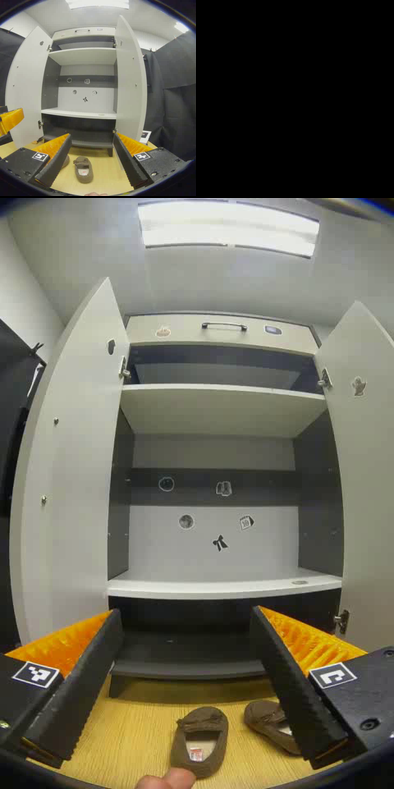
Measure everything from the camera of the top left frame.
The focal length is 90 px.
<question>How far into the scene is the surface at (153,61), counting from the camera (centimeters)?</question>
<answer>94.4 centimeters</answer>
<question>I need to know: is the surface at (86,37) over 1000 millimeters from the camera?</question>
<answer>no</answer>
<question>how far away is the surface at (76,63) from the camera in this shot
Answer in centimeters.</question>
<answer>67.5 centimeters</answer>
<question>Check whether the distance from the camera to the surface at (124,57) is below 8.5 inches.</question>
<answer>no</answer>
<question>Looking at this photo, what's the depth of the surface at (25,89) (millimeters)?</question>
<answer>316 millimeters</answer>
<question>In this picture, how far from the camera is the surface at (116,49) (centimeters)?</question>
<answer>44.2 centimeters</answer>
